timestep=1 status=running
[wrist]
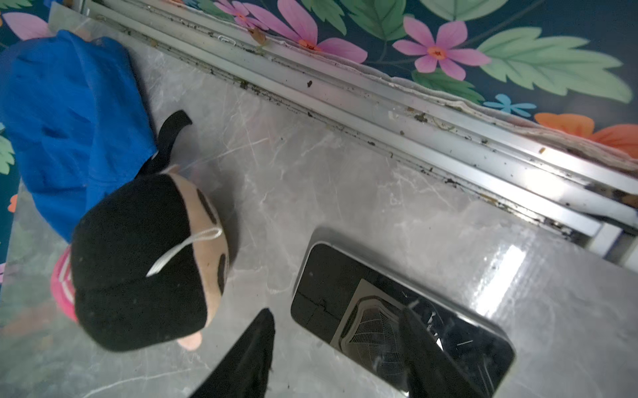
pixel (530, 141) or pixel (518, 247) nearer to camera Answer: Pixel (518, 247)
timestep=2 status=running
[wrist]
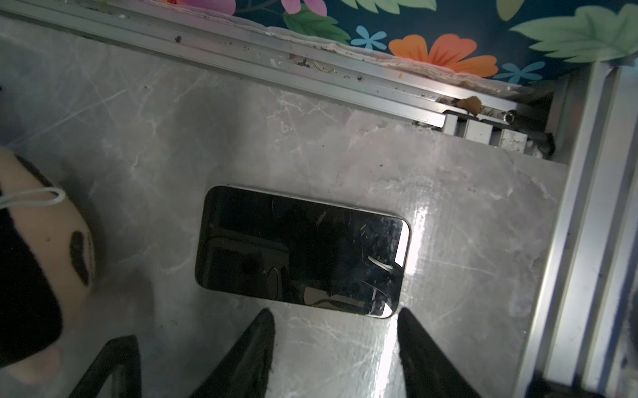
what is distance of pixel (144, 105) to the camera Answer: ~16.2 cm
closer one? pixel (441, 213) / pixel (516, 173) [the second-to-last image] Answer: Pixel (441, 213)
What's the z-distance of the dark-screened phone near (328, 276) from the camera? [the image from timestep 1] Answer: ~17.1 cm
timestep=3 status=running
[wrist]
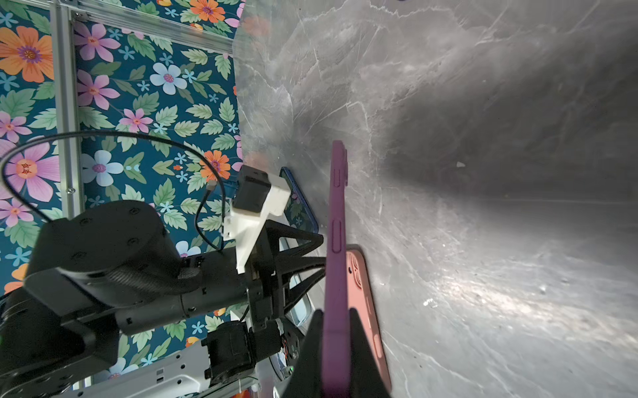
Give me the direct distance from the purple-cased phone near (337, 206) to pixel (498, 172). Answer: ~11.5 cm
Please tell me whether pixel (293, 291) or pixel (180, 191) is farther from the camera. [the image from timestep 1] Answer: Pixel (293, 291)
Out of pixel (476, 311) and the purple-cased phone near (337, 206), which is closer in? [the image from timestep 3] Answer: The purple-cased phone near (337, 206)
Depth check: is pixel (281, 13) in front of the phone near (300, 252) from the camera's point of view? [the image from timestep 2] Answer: No
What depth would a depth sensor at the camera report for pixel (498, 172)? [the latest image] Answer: ~14.6 cm
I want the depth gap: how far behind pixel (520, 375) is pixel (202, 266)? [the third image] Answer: ~7.1 cm
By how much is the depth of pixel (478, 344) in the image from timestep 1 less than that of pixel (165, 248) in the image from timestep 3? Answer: 3.3 cm
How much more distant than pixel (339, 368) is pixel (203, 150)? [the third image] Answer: ~69.2 cm
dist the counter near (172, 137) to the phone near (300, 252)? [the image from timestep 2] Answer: ~12.3 cm
